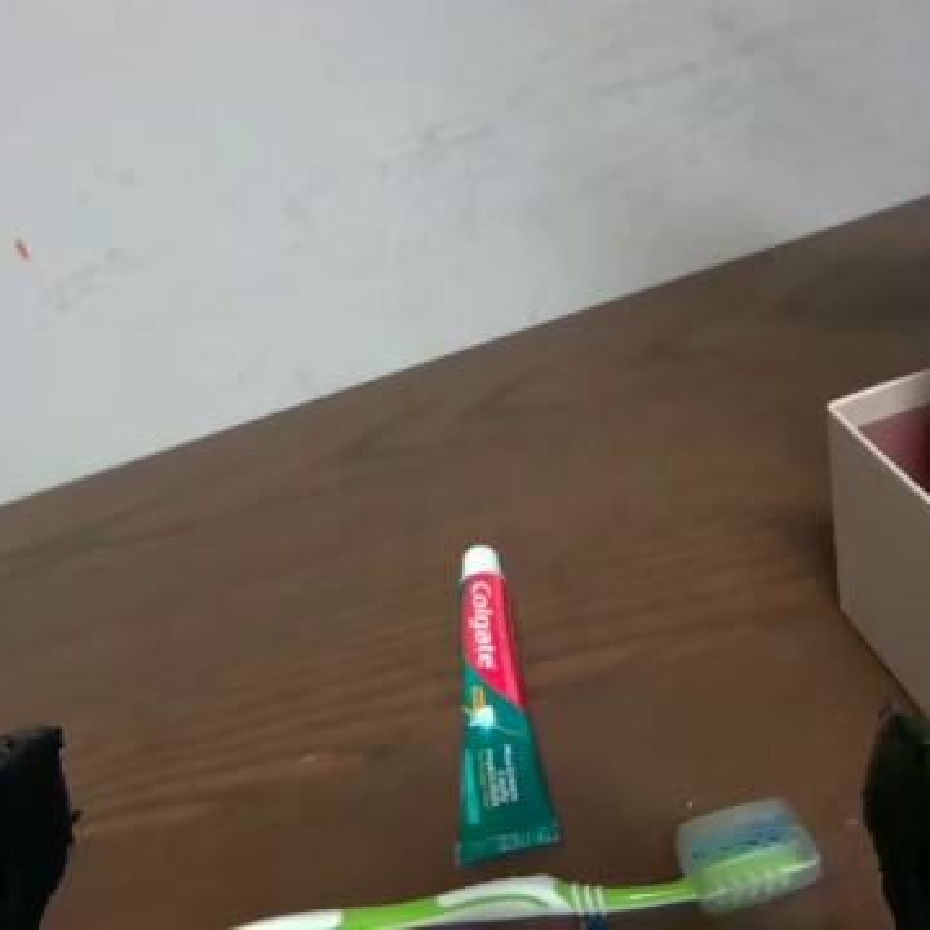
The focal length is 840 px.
### If the image were mirrored left-to-right, which side would the toothpaste tube at [510, 825] be on relative to the green toothbrush at [750, 861], left or right?
right

### If the photo were rotated 180 degrees, which side of the green toothbrush at [750, 861] would the toothpaste tube at [510, 825] be on, left or right?
right

